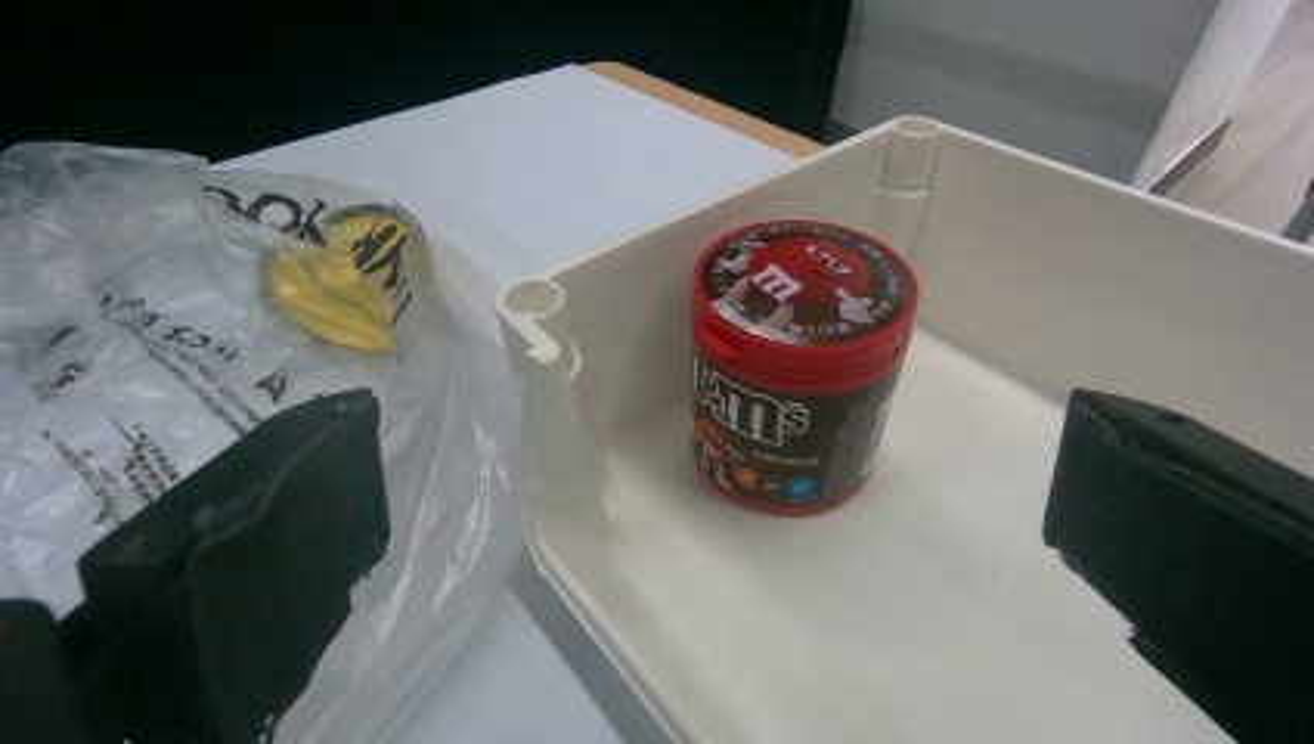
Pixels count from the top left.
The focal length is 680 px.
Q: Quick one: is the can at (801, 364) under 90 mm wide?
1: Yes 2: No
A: 1
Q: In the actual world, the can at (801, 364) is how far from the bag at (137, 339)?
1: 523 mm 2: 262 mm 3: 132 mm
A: 2
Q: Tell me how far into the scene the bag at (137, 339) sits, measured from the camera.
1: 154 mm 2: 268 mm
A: 2
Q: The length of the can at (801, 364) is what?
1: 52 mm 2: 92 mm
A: 2
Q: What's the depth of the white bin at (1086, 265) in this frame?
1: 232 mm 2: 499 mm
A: 1
